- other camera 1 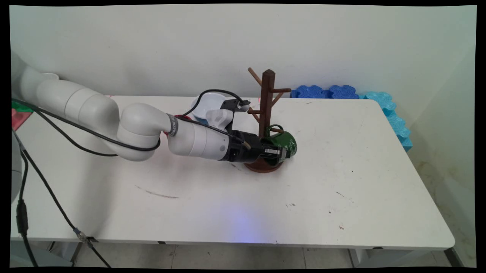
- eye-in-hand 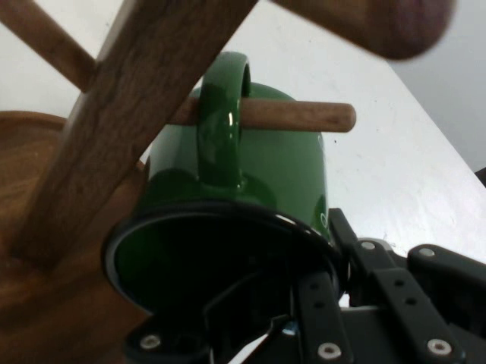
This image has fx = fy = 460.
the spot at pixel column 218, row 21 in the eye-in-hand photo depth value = 11.4 cm
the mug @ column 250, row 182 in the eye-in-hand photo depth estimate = 14.8 cm
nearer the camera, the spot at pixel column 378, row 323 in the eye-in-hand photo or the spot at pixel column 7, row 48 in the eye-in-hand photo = The spot at pixel column 378, row 323 in the eye-in-hand photo
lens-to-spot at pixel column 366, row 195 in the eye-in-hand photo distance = 41.1 cm
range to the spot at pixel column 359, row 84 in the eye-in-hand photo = 49.4 cm
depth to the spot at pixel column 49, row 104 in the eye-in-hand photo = 27.7 cm
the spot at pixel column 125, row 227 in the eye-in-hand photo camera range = 15.2 cm
